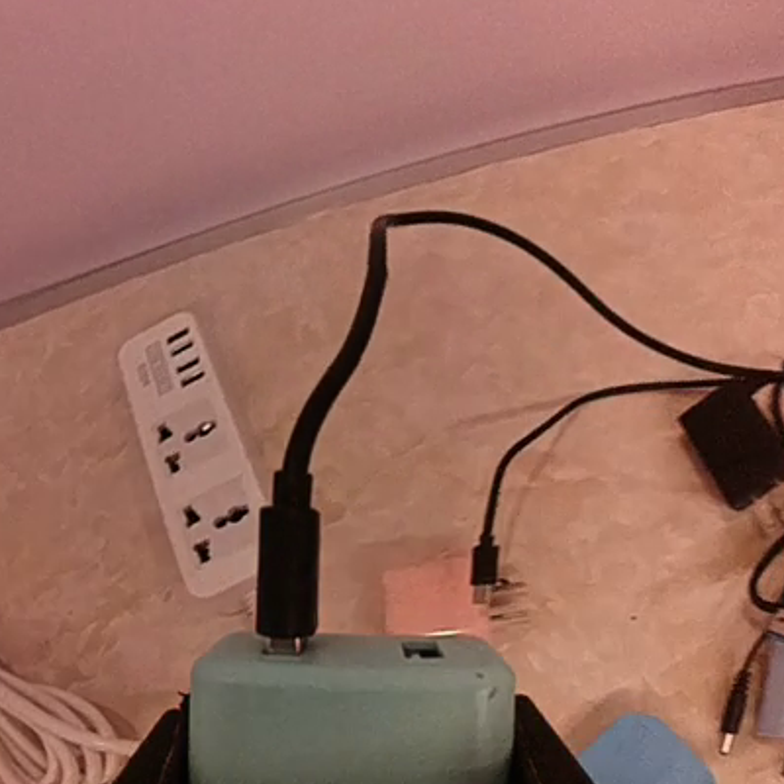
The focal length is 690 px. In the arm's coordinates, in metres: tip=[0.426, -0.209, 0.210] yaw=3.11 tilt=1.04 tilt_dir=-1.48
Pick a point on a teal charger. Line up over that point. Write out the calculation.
Teal charger: at (351, 706)
Going straight down, the gripper lands at: (341, 733)
Gap right in the picture ≈ 0.007 m
Gap up in the picture ≈ 0.001 m
Picture right, in the arm's axes = (cos(yaw), sin(yaw)) = (cos(3.11), sin(3.11)) = (-1.000, 0.032)
Picture up, in the arm's axes = (-sin(yaw), cos(yaw)) = (-0.032, -1.000)
Move = gap right · picture right + gap up · picture up = 0.007 · (-1.000, 0.032) + 0.001 · (-0.032, -1.000) = (-0.007, -0.001) m
Target = tip + move = (0.426, -0.209) + (-0.007, -0.001) = (0.419, -0.210) m
Distance to move = √((-0.007)² + (-0.001)²) = 0.007 m
Already lined up (within 0.02 m)? 0.007 < 0.02, so yes
